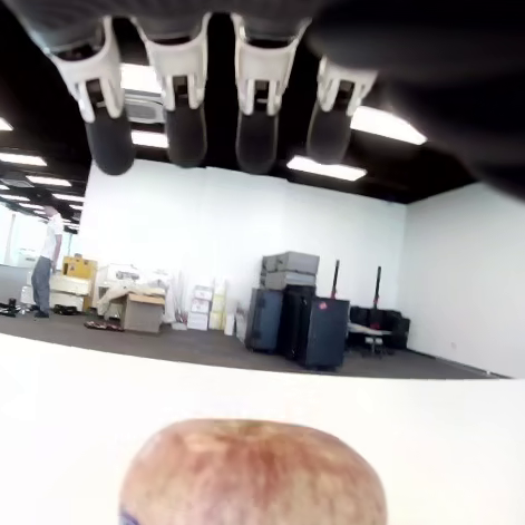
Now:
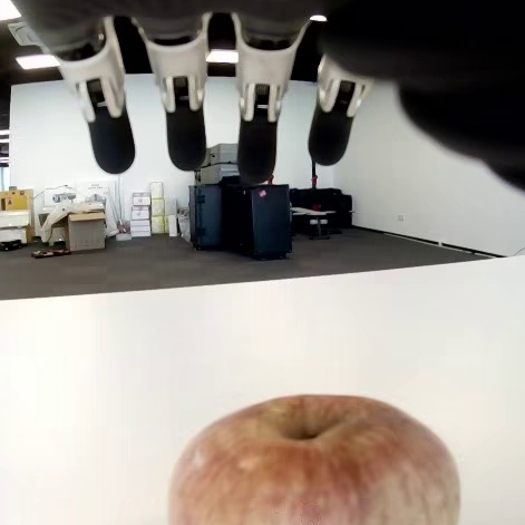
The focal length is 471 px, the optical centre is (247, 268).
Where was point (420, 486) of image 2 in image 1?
[330, 490]
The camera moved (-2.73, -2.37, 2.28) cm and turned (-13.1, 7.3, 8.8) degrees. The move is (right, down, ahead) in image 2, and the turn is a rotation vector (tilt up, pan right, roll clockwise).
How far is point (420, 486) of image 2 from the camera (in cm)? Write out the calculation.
In image 1: (330, 490)
Lens distortion: too large to triangulate
Depth by eye ≈ 9.3 cm
